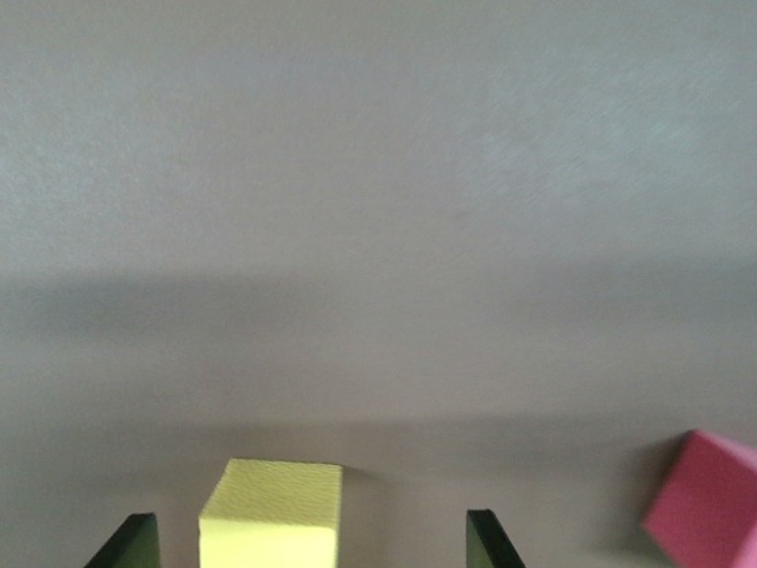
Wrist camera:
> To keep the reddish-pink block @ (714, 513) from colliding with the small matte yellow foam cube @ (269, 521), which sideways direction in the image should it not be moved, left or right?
left
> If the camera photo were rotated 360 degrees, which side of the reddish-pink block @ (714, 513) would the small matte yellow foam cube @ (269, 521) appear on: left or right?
left
